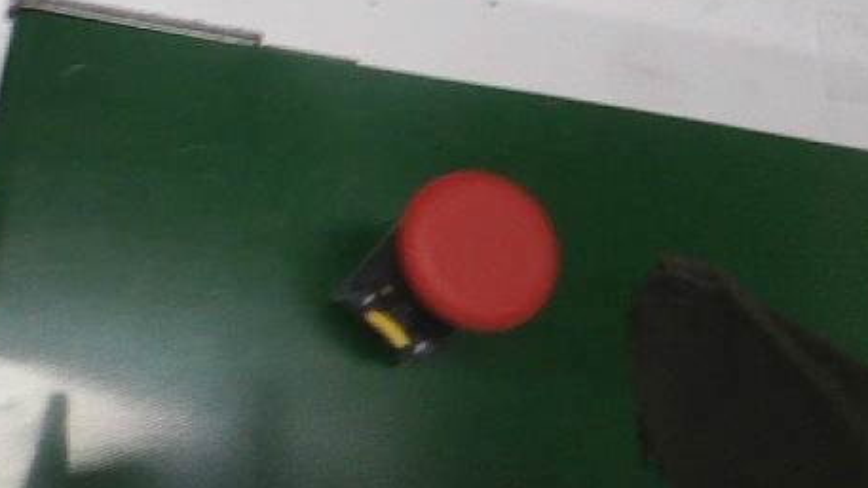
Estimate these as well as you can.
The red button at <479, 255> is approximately 3.9 cm in width.
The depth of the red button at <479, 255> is 22.1 cm.
